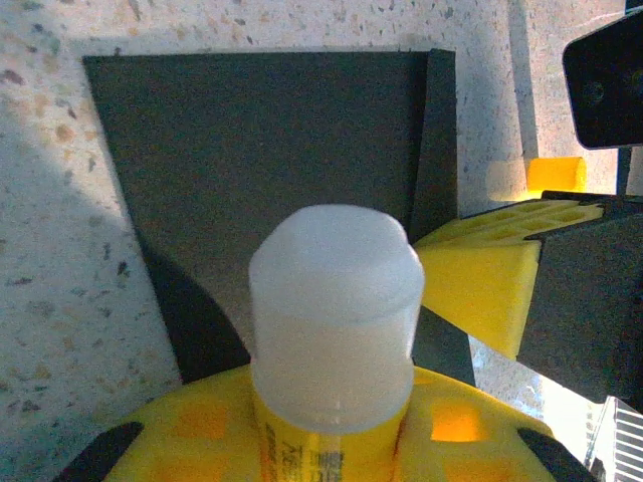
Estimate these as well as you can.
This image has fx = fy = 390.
**Who is nearer to the camera, the white-capped yellow stick located at (334, 311) or point (564, 187)? Answer in JSON.**
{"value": "white-capped yellow stick located at (334, 311)"}

**What's the camera depth reading for point (435, 233) (centimetres)? Answer in JSON.**
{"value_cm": 14.2}

**Please determine how far apart point (564, 187) and the white-capped yellow stick located at (334, 311) are. Use centimetres. Answer in JSON.**
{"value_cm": 21.7}

